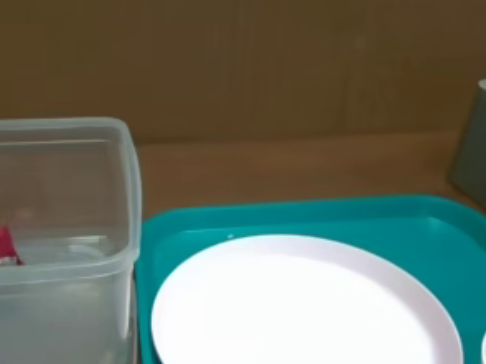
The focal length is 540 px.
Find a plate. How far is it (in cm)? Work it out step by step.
Location: (308, 340)
Edge pixels: (155, 345), (460, 345)
Size in pixels = 460 − 155 = 305 px
Actual size ≈ 18.0 cm
Distance = focal length × actual size ÷ size in pixels = 540 × 18.0 ÷ 305 = 31.9 cm
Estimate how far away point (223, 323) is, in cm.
34.7
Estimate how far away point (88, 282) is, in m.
0.239
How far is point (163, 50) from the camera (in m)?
0.572
